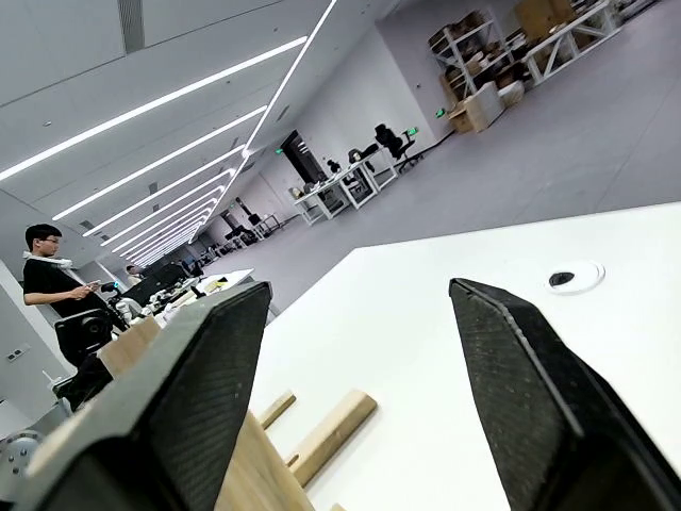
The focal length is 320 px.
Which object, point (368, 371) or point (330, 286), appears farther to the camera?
point (330, 286)

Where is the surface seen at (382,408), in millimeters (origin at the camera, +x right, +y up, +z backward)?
(32, -156, -368)

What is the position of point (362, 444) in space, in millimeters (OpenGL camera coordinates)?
(8, -182, -340)

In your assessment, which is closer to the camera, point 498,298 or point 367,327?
point 498,298

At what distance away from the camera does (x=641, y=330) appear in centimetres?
26.6

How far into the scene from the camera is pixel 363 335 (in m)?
0.528

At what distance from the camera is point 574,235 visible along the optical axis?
0.420 metres

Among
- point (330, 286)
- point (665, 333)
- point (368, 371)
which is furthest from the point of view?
point (330, 286)

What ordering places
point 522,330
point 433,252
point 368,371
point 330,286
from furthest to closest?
1. point 330,286
2. point 433,252
3. point 368,371
4. point 522,330

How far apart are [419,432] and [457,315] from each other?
10.12 inches

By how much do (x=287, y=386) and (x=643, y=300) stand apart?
0.478 metres

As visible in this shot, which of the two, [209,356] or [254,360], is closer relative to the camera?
[209,356]

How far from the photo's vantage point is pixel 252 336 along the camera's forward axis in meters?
0.088

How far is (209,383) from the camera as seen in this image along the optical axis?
6.6 cm

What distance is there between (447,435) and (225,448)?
0.878 ft

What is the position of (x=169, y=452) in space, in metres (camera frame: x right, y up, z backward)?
(-0.032, -0.031, -0.055)

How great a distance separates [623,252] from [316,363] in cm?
44.2

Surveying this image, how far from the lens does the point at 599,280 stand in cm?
33.5

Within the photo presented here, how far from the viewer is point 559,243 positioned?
0.425 metres

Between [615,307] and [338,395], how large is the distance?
0.325 metres

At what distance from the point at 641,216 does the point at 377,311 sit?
0.377m

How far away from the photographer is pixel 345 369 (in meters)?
0.477

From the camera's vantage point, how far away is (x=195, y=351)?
6.1 cm
